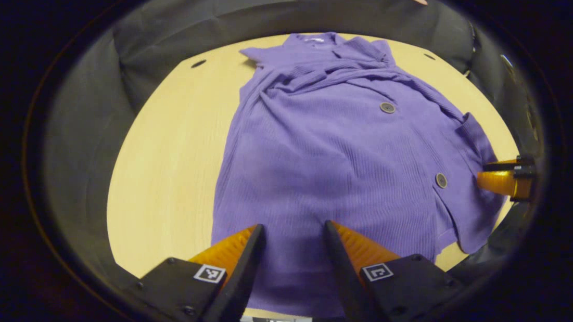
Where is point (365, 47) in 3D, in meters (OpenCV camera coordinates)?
(0.169, -0.285, 0.252)

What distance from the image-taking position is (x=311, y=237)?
13.5 cm

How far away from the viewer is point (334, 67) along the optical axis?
226 mm

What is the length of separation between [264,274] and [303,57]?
378 mm

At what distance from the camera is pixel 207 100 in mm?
278

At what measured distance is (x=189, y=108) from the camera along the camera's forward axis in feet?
0.904

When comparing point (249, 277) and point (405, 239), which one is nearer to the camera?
point (249, 277)

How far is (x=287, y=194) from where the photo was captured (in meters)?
0.159

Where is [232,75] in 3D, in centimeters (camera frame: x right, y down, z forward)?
(-12.6, -22.1, 31.9)

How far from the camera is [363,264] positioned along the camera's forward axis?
0.072 metres

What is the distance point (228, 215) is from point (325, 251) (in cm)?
10.2

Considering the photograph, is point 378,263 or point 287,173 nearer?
point 378,263

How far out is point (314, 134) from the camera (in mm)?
186

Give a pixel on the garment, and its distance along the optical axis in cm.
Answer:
(335, 163), 16.5 cm

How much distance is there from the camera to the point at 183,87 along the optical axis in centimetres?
34.3

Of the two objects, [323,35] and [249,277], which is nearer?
[249,277]

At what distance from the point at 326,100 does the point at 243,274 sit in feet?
0.753

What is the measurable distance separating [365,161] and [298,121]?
9.4 cm
